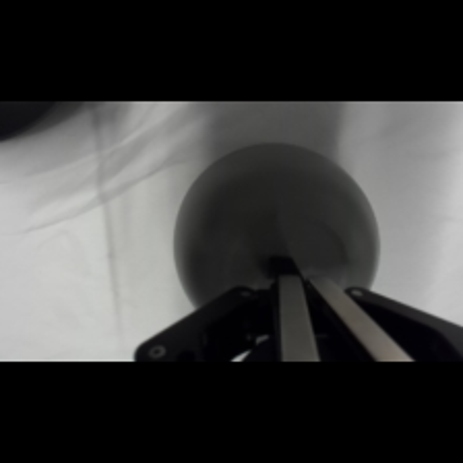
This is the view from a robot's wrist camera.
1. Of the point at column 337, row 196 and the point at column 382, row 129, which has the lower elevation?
The point at column 382, row 129
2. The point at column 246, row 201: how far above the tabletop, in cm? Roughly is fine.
6 centimeters
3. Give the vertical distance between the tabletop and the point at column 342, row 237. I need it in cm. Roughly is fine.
6 centimeters
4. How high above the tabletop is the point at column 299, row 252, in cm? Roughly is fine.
7 centimeters
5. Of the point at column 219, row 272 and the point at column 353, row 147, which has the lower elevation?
The point at column 353, row 147
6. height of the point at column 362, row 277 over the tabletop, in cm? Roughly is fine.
5 centimeters
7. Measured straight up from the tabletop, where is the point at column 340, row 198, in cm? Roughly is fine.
4 centimeters
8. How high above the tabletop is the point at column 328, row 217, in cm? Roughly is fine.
6 centimeters
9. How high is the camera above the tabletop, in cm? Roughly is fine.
22 centimeters
